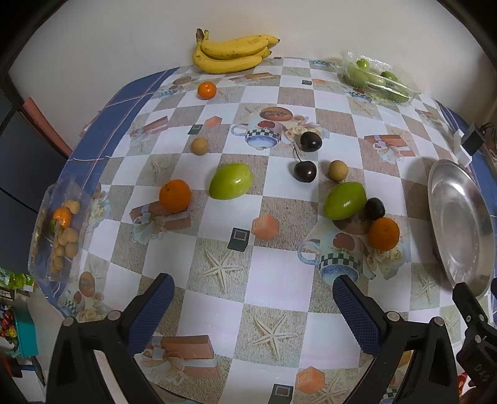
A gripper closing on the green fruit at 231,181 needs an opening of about 48mm.
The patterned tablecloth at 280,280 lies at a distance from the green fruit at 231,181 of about 115mm.
